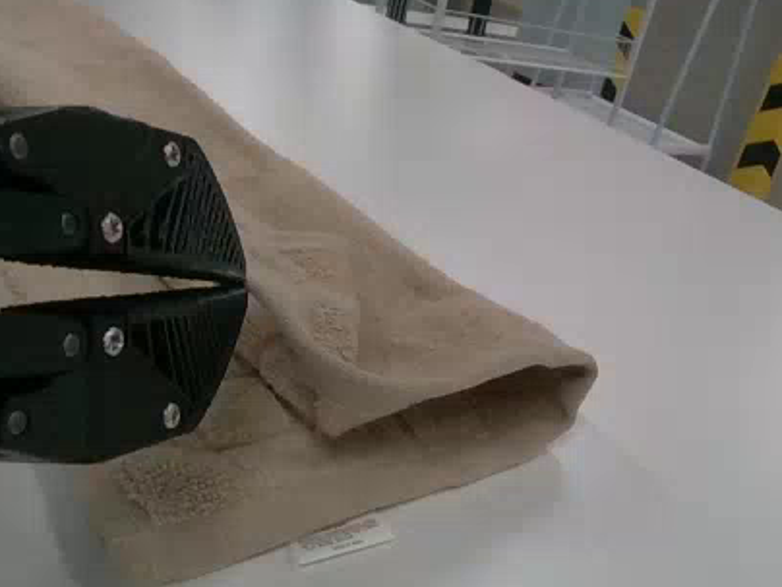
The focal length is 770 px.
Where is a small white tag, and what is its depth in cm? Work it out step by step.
Position in the image: (364, 531)
Opposite edges: (296, 551), (385, 526)
Size in the image = sqrt((385 - 296)^2 + (551 - 526)^2) = 92 px
Real size ≈ 2.6 cm
Depth = focal length * real size / size in the image = 770 * 2.6 / 92 = 21.8 cm
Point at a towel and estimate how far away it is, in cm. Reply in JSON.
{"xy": [382, 386], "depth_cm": 23.8}
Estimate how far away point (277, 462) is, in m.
0.227
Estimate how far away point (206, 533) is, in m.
0.200
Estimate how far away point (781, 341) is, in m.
0.396
